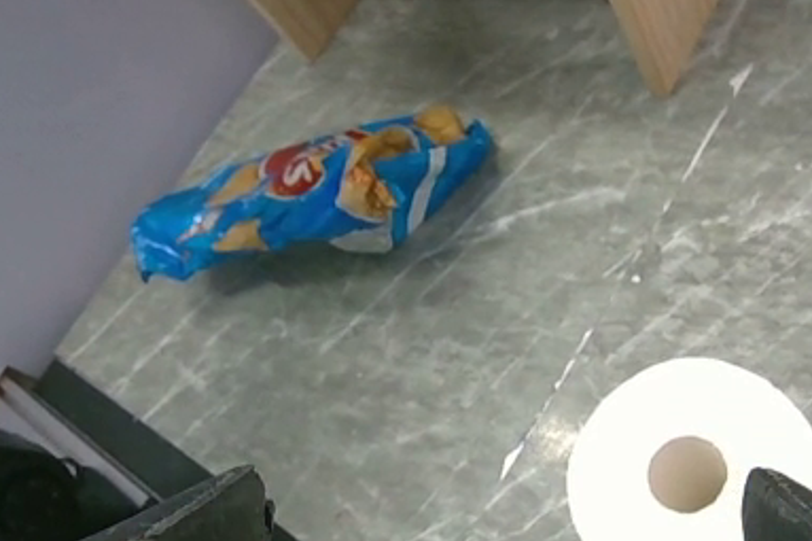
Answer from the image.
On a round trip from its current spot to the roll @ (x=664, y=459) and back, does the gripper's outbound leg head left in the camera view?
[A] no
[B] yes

[A]

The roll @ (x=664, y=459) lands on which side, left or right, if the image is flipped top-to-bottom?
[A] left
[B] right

[B]

